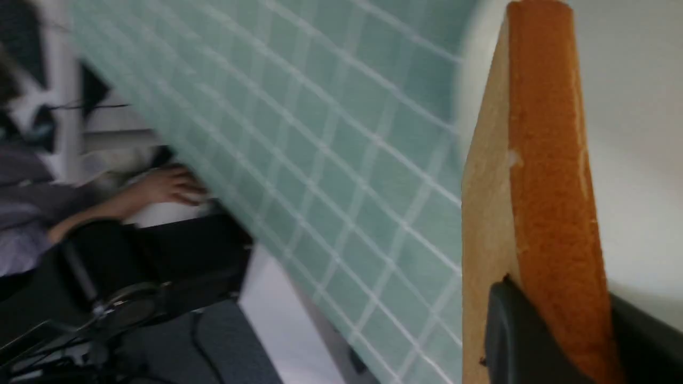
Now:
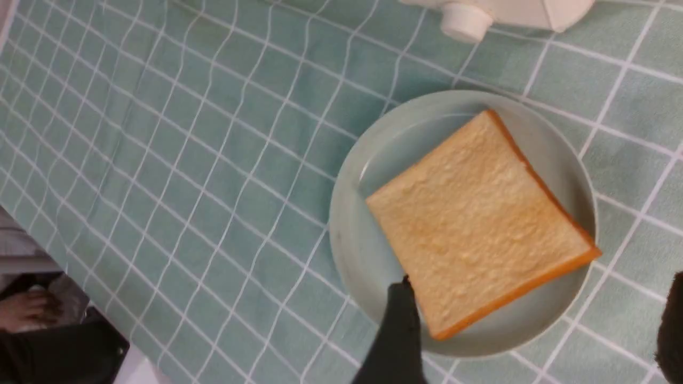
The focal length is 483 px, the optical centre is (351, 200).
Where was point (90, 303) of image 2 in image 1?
[214, 195]
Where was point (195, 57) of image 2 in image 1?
out of view
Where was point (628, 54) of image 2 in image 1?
out of view
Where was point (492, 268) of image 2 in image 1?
out of view
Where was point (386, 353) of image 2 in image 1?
on the gripper
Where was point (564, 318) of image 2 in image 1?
out of view
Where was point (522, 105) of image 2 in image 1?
out of view
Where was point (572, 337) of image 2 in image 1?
out of view
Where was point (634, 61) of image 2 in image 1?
out of view
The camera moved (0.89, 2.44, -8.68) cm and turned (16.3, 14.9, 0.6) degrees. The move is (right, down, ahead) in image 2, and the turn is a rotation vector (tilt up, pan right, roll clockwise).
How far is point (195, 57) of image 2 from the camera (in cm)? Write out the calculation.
Match in image 1: out of view, so can't triangulate
Estimated depth ≈ 51.2 cm
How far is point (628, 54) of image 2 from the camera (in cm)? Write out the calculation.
Match in image 1: out of view, so can't triangulate
Estimated depth ≈ 30.1 cm
